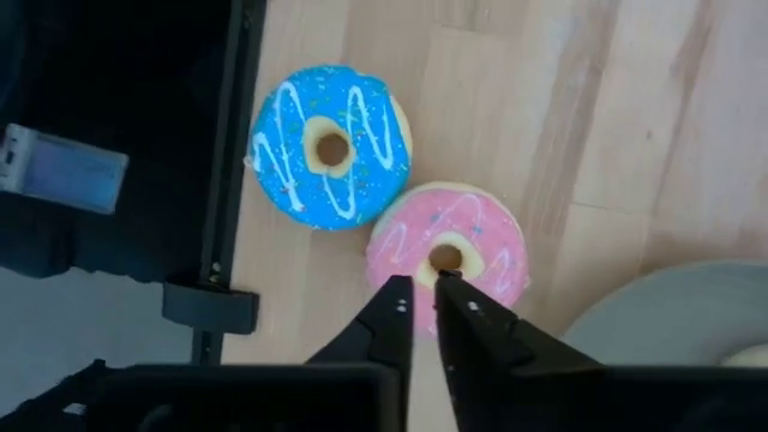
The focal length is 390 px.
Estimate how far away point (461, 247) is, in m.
0.198
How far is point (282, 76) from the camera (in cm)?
21.7
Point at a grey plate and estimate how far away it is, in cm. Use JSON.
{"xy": [684, 317], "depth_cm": 21.4}
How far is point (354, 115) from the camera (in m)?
0.188
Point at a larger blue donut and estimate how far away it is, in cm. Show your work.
Pixel: (329, 100)
Edge pixels: (257, 118), (407, 177)
Size in the image = √((407 − 257)² + (177 − 118)²) = 161 px
Physical size ≈ 8.0 cm
Distance from the camera = focal length × physical size ÷ size in the image = 390 × 8.0 ÷ 161 = 19.4 cm
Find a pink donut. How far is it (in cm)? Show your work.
Pixel: (449, 215)
Edge pixels: (369, 282), (517, 226)
Size in the image = √((517 − 369)² + (282 − 226)²) = 158 px
Physical size ≈ 8.0 cm
Distance from the camera = focal length × physical size ÷ size in the image = 390 × 8.0 ÷ 158 = 19.7 cm
